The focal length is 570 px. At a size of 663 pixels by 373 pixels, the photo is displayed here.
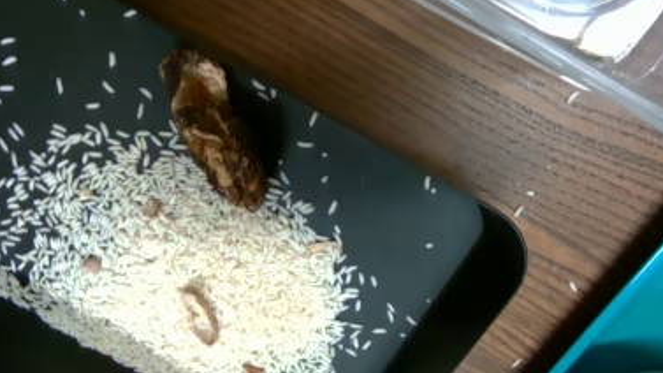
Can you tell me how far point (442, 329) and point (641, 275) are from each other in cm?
8.9

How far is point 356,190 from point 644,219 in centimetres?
12.8

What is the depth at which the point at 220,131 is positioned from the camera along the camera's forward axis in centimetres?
23.5

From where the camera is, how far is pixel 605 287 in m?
0.261

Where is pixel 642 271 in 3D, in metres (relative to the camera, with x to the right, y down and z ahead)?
(0.133, 0.037, 0.241)

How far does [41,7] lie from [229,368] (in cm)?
19.0

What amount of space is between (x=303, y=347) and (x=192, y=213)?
87mm

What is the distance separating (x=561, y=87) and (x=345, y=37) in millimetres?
91

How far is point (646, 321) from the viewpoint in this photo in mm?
261

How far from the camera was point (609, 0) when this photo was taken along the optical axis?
22.4 centimetres

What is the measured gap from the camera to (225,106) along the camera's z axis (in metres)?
0.242

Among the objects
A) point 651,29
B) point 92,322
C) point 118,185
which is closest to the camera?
point 651,29

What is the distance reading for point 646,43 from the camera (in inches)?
8.98

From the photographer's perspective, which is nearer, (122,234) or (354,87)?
(354,87)

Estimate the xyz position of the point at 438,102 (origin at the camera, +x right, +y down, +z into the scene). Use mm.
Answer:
(45, -35, 244)

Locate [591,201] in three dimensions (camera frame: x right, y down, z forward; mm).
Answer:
(114, 7, 250)

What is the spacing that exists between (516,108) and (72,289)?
23.1 centimetres

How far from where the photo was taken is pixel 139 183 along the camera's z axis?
0.266m

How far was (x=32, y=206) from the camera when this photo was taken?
0.276 m

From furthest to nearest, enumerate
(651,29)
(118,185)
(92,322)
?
1. (92,322)
2. (118,185)
3. (651,29)

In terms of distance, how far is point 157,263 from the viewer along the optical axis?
0.906 ft

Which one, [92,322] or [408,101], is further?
[92,322]

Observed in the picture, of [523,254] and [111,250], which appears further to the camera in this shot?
[111,250]
